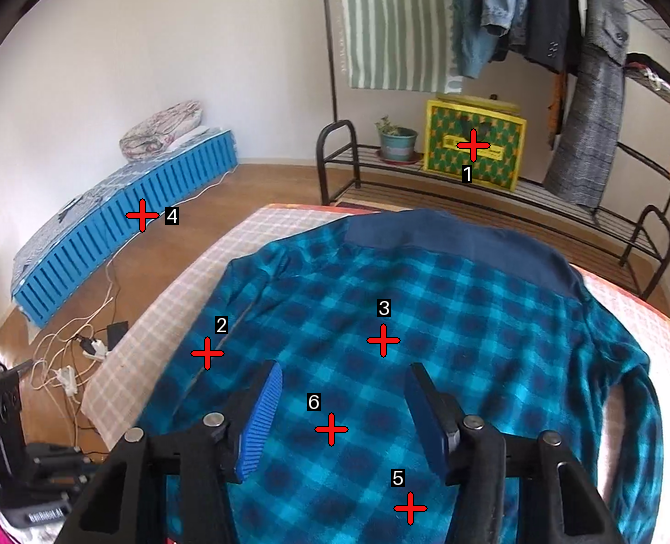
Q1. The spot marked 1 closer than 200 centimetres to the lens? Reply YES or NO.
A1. YES

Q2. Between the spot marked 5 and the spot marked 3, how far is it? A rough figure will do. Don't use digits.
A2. nineteen centimetres

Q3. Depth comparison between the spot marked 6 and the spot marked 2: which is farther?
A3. the spot marked 2

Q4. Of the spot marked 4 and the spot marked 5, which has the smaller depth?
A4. the spot marked 5

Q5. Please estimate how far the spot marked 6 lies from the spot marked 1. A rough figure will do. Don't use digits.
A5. ninety-one centimetres

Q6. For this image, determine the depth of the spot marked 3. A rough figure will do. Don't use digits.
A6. thirty-one centimetres

